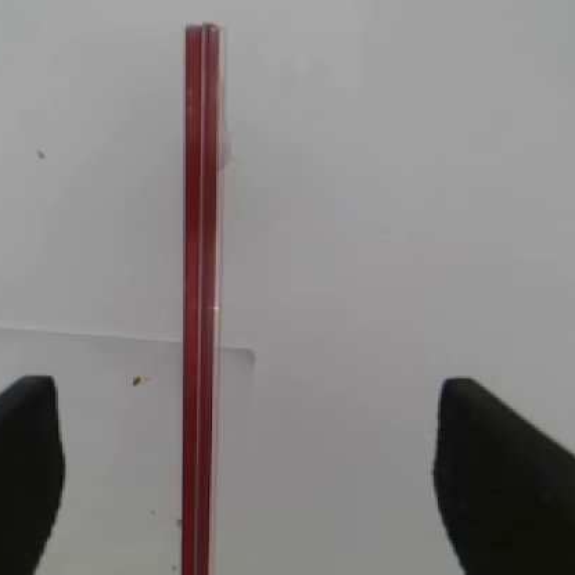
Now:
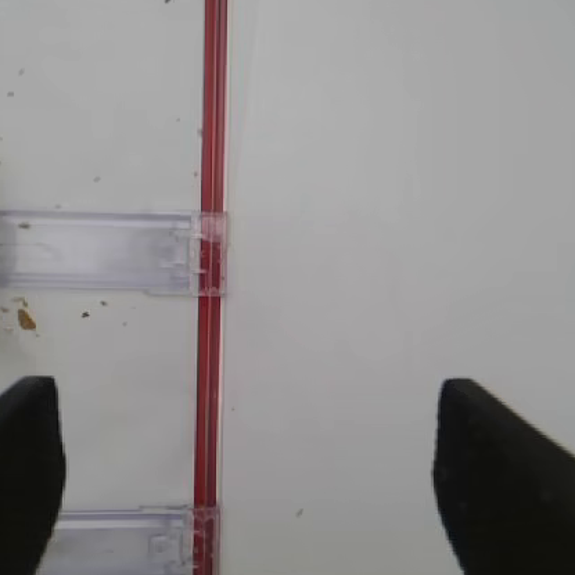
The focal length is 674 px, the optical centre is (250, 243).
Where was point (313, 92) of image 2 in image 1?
[317, 473]
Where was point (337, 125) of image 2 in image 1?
[345, 507]
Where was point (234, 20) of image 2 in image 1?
[220, 399]
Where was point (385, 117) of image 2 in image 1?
[404, 496]
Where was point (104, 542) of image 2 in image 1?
out of view
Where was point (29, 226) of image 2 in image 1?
out of view
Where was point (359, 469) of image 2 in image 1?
out of view
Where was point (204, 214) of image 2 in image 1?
out of view
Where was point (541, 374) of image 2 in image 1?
out of view
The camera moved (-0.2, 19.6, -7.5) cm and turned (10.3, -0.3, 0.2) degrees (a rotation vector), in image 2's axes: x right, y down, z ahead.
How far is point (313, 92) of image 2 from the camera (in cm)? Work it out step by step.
Same point in image 1: (317, 473)
Lens distortion: small
Corrected for the turn = (317, 473) rotated by (-10.3, 0.3, -0.2) degrees = (327, 619)
Disparity in y = 619 − 92 = 527 px
Pixels from centre = 619 − 243 = 376 px
Depth = (focal length × move down − pixels from centre × move ahead) / disparity = (674 × 19.6 − 376 × (-7.5)) / 527 = (13210.4 − (-2820)) / 527 = 16030.4 / 527 = 30.4 cm
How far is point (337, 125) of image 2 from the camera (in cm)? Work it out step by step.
Same point in image 1: (345, 507)
Lens distortion: small
Corrected for the turn = (345, 507) rotated by (-10.3, 0.3, -0.2) degrees = (359, 659)
Disparity in y = 659 − 125 = 534 px
Pixels from centre = 659 − 243 = 416 px
Depth = (focal length × move down − pixels from centre × move ahead) / disparity = (674 × 19.6 − 416 × (-7.5)) / 534 = (13210.4 − (-3120)) / 534 = 16330.4 / 534 = 30.6 cm
